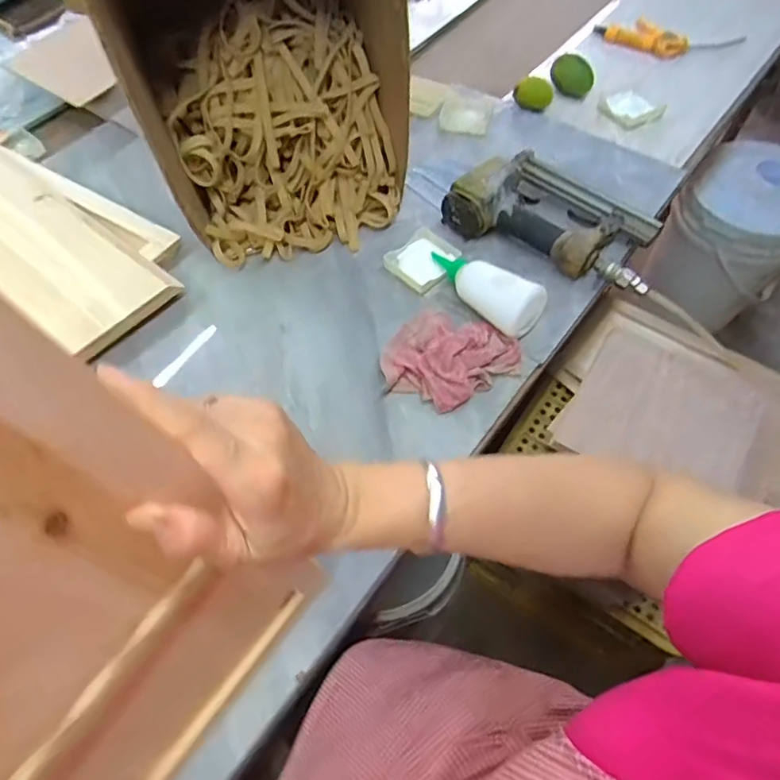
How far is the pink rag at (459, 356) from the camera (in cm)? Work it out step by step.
Opposite edges: (379, 362), (520, 361)
Real span ≈ 15.7 cm
Apparent span = √((520 − 379)² + (362 − 361)²) = 141 px
Focal length ≈ 530 px
Depth = focal length × real span / apparent span = 530 × 15.7 / 141 = 59.0 cm
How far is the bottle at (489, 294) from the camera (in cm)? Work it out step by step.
Opposite edges: (431, 255), (546, 304)
Real span ≈ 14.6 cm
Apparent span = √((546 − 431)² + (304 − 255)²) = 125 px
Depth = focal length × real span / apparent span = 530 × 14.6 / 125 = 61.9 cm
